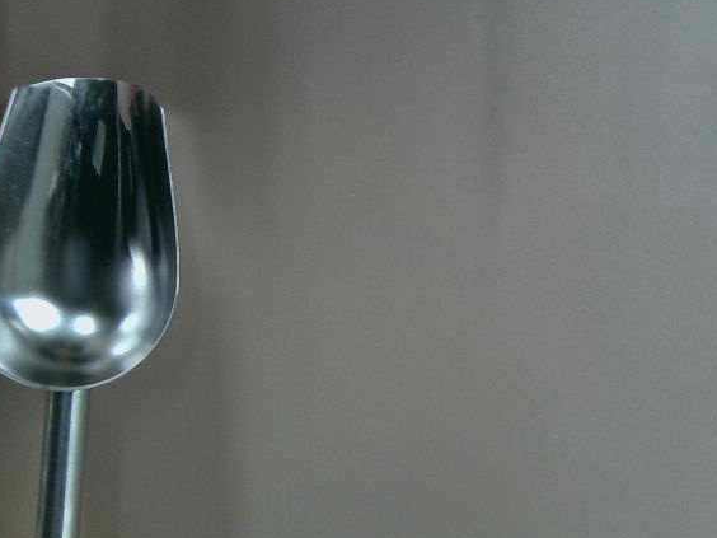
Point (34, 464) is how far from the camera (cm)? Roughly is fine. Write numbers in words. thirty-two centimetres
What's the depth of point (411, 168) in this frame (cm)? Roughly is fine. Write numbers in words. thirty centimetres
How far into the scene is point (425, 256), counting from the camera (cm)? Roughly is fine. Write numbers in words. thirty-one centimetres
